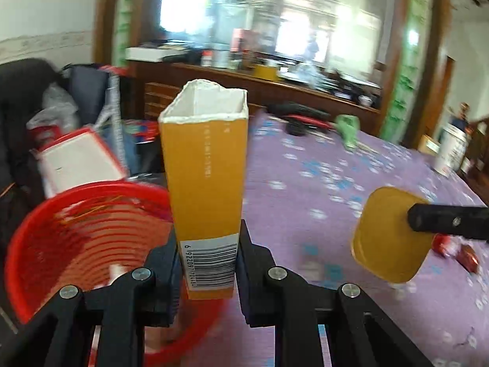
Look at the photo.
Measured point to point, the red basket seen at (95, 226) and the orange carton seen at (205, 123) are 26.3 centimetres apart.
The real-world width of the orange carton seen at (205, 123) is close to 2.2 centimetres.
